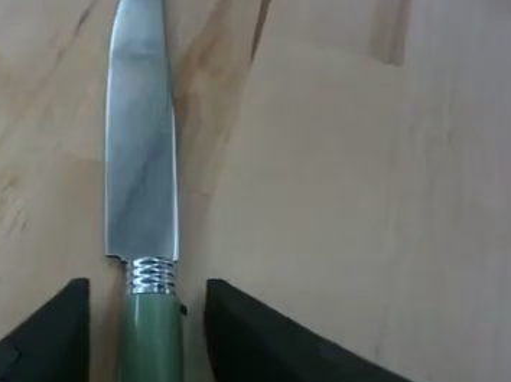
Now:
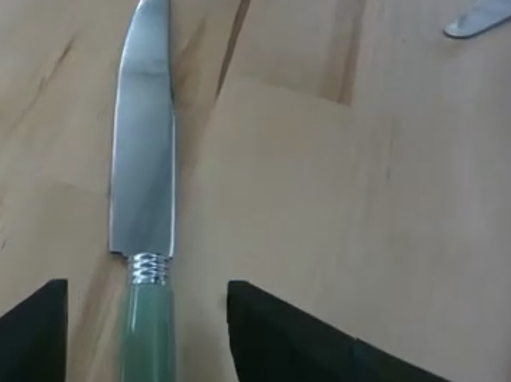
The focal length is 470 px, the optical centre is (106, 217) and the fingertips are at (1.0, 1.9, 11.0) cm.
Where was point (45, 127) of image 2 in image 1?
[64, 99]
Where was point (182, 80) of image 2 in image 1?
[212, 43]
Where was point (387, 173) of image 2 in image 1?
[446, 143]
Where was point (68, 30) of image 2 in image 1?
out of view
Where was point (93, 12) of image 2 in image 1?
out of view
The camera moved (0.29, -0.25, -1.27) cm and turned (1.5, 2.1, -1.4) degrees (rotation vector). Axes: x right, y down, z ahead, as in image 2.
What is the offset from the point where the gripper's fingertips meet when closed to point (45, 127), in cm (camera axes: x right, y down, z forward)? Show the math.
In image 1: (64, 99)
Lens distortion: small
With the camera's turn undone = (64, 99) rotated by (-1.5, -2.1, 1.4) degrees = (50, 110)
Disparity in y = 110 − 127 = -17 px
Pixels from centre = 110 − 217 = -107 px
Depth = (focal length × move down − pixels from centre × move ahead) ÷ disparity = (470 × (-0.25) − (-107) × (-1.27)) ÷ (-17) = (-117.5 − 135.89) ÷ (-17) = -253.39 ÷ (-17) = 14.9 cm
Right of the camera = (x − centre x) × depth ÷ focal length = (45 − 106) × 14.9 ÷ 470 = -1.9 cm
Down from the camera = (y − centre y) × depth ÷ focal length = (127 − 217) × 14.9 ÷ 470 = -2.9 cm
From the fingertips = (right, down, depth) − fingertips = (-1.9, -2.9, 14.9) − (1.0, 1.9, 11.0) = (-2.9, -4.8, 3.9) cm
Is that point where the fingertips would close? no
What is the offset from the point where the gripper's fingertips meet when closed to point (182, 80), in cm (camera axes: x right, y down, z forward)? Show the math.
In image 1: (212, 43)
Lens distortion: small
With the camera's turn undone = (212, 43) rotated by (-1.5, -2.1, 1.4) degrees = (197, 61)
Disparity in y = 61 − 80 = -19 px
Pixels from centre = 61 − 217 = -156 px
Depth = (focal length × move down − pixels from centre × move ahead) ÷ disparity = (470 × (-0.25) − (-156) × (-1.27)) ÷ (-19) = (-117.5 − 198.12) ÷ (-19) = -315.62 ÷ (-19) = 16.6 cm
Right of the camera = (x − centre x) × depth ÷ focal length = (182 − 106) × 16.6 ÷ 470 = 2.7 cm
Down from the camera = (y − centre y) × depth ÷ focal length = (80 − 217) × 16.6 ÷ 470 = -4.8 cm
From the fingertips = (right, down, depth) − fingertips = (2.7, -4.8, 16.6) − (1.0, 1.9, 11.0) = (1.7, -6.7, 5.6) cm
Is that point where the fingertips would close? no
